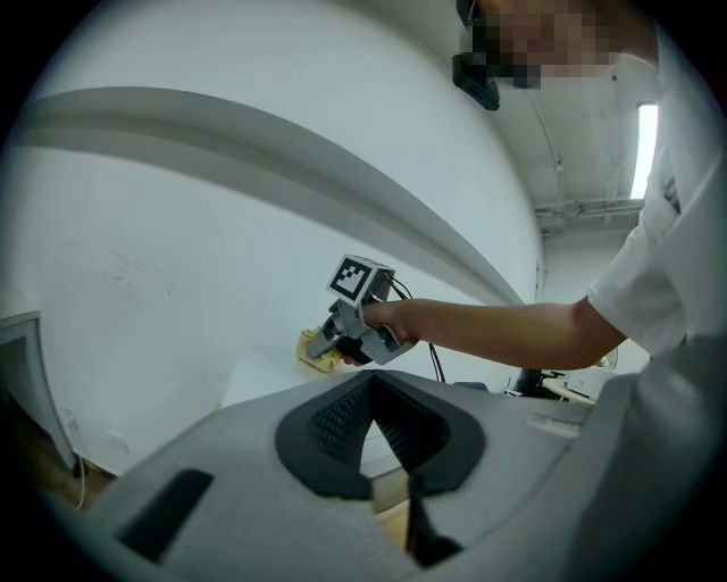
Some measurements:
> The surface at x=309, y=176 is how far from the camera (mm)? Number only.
481
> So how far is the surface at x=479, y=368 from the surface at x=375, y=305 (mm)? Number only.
1475
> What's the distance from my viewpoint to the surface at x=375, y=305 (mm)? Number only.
253
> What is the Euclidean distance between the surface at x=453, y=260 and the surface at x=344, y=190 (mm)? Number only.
700
